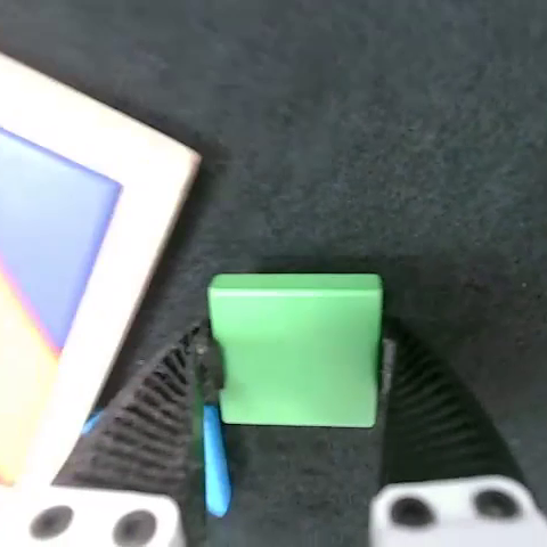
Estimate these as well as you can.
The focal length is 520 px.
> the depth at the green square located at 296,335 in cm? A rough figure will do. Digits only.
12
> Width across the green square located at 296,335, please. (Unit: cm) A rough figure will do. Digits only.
4
